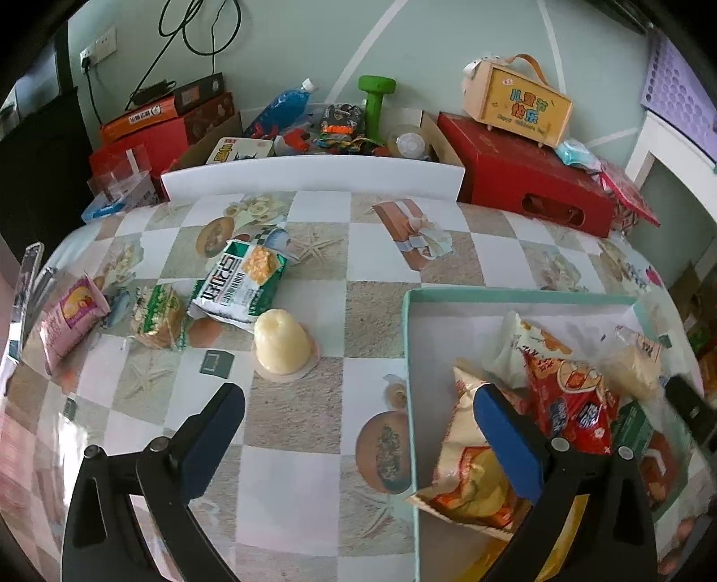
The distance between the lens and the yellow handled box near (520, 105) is 13 inches.
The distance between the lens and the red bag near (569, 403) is 4 inches.
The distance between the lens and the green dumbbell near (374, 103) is 17 inches.
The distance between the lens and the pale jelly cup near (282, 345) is 6 inches.
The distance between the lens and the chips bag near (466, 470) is 4 inches.
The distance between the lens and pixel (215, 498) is 5 inches.
